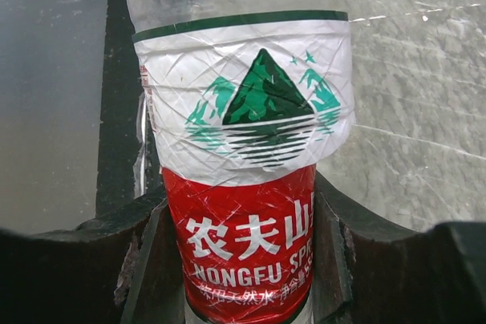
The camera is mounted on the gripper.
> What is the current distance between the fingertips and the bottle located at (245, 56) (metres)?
~0.089 metres
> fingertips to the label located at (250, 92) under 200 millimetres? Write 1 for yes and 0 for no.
1
